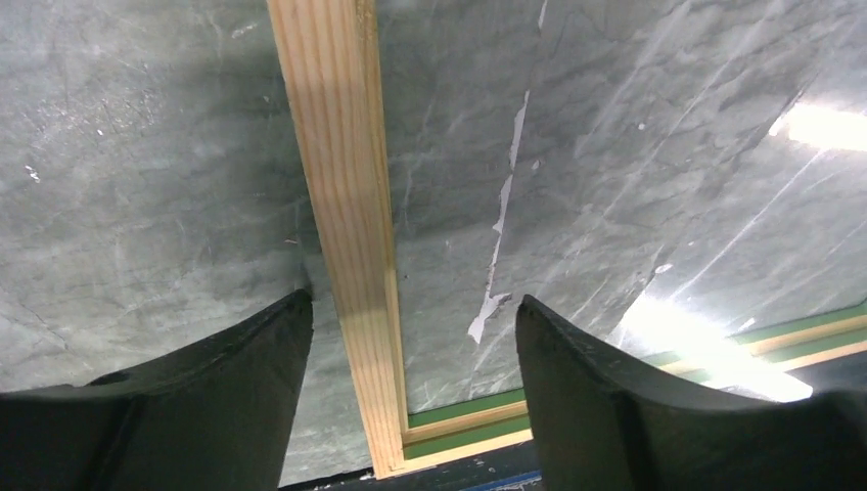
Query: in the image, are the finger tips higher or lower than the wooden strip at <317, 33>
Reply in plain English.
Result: In the image, the finger tips appear lower than the wooden strip at <317, 33>.
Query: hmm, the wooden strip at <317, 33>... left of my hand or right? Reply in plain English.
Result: The wooden strip at <317, 33> is positioned to the gripper's left.
